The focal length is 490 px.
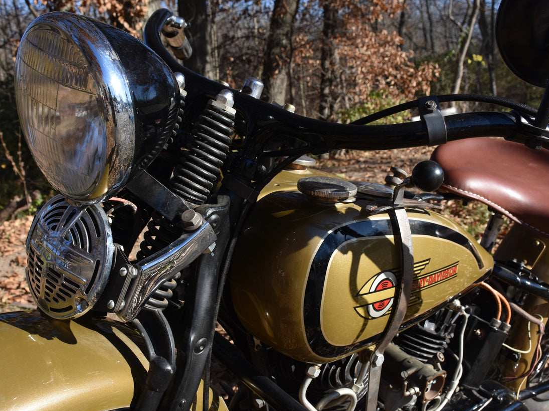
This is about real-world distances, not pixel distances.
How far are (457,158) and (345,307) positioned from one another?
1022 mm

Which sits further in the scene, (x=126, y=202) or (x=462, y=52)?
(x=462, y=52)

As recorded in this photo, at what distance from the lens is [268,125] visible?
3.47ft

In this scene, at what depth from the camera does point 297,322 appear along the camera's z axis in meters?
1.11

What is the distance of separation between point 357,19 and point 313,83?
203 centimetres

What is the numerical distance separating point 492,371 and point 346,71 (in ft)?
27.0

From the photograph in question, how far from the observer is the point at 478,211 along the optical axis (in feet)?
16.1

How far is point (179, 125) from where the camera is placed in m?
1.12

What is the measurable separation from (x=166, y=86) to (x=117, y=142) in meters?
0.15

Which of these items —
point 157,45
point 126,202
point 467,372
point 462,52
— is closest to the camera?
point 126,202

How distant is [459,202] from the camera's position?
16.2 feet

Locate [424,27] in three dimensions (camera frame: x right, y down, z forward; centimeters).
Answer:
(859, -1018, 2836)

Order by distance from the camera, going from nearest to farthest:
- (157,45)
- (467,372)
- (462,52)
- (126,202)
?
(126,202) < (157,45) < (467,372) < (462,52)

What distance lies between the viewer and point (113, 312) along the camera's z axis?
2.94 feet

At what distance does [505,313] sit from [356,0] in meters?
7.98

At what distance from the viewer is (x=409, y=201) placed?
127cm

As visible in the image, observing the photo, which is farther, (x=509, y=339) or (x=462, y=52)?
(x=462, y=52)

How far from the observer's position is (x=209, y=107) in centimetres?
102

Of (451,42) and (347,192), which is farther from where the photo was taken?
(451,42)

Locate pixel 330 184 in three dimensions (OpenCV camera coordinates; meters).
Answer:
(0.13, -0.05, 1.19)

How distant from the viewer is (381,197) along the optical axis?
1.27 m

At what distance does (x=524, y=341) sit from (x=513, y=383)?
0.61ft

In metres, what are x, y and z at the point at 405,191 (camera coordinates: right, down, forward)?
(0.40, -0.04, 1.48)
